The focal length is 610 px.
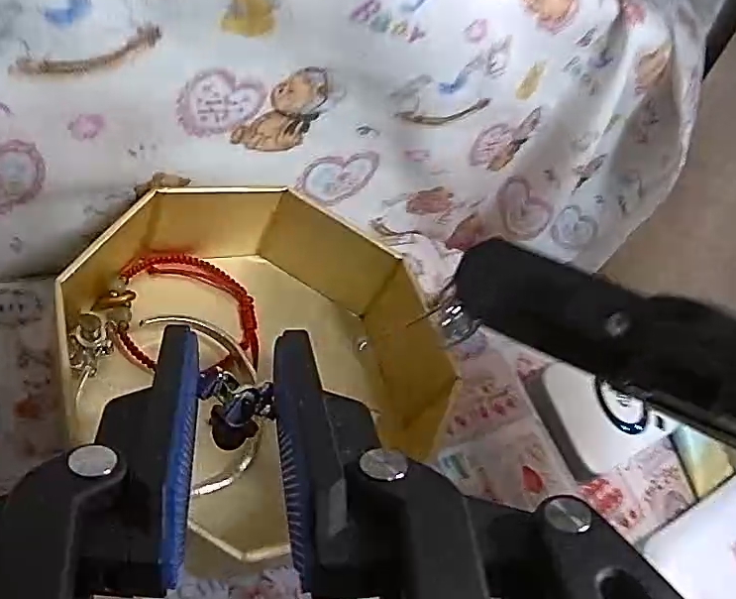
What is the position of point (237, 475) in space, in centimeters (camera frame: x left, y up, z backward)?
(3.9, -5.7, -18.7)

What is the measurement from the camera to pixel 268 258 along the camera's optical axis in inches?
9.45

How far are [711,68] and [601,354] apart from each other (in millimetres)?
277

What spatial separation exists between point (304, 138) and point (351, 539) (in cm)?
15.8

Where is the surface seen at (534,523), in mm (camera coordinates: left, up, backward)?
(-25, -33, -82)

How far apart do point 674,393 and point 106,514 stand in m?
0.098

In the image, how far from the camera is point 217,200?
0.204 meters

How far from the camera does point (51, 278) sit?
0.643ft

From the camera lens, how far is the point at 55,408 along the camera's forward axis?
0.566 ft

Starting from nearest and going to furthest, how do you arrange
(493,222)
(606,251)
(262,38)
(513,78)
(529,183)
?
(262,38) → (513,78) → (529,183) → (493,222) → (606,251)

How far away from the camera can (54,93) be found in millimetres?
138

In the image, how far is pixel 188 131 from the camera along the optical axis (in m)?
0.176

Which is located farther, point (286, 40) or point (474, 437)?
point (474, 437)

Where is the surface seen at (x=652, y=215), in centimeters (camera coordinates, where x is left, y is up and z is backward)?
(-18.0, 4.3, -35.0)

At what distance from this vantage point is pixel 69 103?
0.144m

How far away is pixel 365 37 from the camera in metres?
0.170

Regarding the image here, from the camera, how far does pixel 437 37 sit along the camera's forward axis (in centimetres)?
18.0

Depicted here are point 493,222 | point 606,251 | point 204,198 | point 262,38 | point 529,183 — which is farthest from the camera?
point 606,251

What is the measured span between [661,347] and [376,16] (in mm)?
119

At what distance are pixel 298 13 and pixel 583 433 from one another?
218 mm

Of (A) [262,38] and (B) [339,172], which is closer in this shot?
(A) [262,38]

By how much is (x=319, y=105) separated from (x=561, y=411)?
175 millimetres
